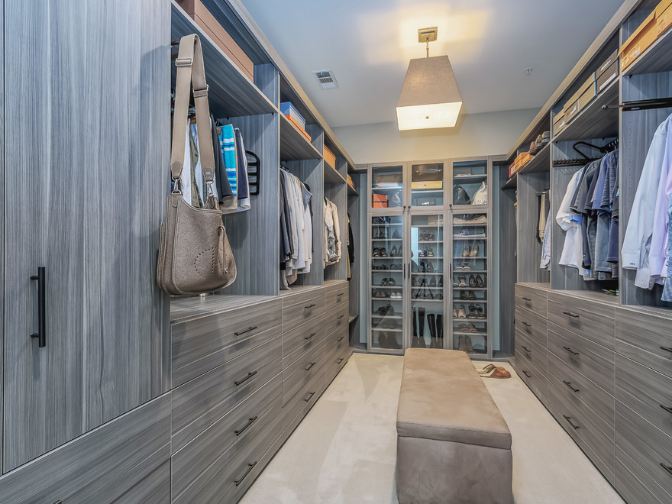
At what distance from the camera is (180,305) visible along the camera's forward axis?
153 cm

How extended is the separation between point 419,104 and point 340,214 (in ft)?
5.06

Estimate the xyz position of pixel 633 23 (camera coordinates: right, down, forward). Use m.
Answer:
(1.45, -1.11, 1.55)

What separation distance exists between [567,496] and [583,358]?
74 centimetres

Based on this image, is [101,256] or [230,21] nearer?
[101,256]

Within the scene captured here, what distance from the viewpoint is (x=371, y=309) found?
4.04m

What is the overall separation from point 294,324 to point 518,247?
2.54m

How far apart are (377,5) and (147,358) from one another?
8.34ft

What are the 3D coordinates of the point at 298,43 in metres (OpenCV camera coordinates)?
(-0.31, -1.71, 2.72)

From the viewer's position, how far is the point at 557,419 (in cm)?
222

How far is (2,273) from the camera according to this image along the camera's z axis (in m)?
0.64

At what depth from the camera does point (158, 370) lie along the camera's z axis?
40.0 inches

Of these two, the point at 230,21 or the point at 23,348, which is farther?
the point at 230,21

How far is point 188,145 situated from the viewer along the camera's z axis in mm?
1369

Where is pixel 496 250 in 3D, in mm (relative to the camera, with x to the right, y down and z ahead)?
(1968, -22, 3946)

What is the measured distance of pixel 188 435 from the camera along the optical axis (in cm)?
116

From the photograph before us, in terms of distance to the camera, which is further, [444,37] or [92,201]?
[444,37]

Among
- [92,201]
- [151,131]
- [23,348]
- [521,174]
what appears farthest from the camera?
[521,174]

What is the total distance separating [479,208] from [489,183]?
0.95 ft

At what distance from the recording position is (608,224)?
2037mm

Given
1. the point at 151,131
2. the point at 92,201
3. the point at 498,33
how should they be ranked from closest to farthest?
the point at 92,201 < the point at 151,131 < the point at 498,33

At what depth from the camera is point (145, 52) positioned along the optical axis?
3.17 feet

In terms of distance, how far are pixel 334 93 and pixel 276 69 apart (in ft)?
5.62
